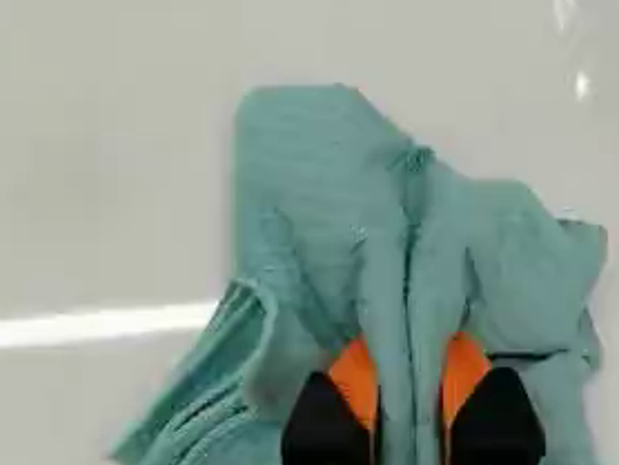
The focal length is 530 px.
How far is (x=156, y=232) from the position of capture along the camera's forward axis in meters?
0.241

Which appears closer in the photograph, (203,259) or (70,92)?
(203,259)

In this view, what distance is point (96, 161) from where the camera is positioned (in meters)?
0.256

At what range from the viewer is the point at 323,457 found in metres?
0.120

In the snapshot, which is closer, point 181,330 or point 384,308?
point 384,308

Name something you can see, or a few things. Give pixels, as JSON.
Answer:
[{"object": "towel", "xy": [323, 185]}]

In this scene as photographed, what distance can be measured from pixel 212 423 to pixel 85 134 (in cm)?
14.9

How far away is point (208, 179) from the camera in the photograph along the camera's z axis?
24.5cm

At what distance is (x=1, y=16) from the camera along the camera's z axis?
28.8 centimetres

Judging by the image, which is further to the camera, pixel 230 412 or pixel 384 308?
pixel 230 412

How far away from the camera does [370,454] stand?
12.4 centimetres

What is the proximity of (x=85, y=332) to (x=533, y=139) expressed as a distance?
206 millimetres

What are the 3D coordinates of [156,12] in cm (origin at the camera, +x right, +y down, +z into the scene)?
(-7.0, -10.4, 27.6)

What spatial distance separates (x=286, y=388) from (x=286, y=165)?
81 mm

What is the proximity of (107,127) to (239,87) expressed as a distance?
61mm

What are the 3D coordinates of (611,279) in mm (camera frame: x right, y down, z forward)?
(125, 19, 203)

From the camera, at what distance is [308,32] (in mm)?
260

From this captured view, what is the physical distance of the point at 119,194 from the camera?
0.249 m
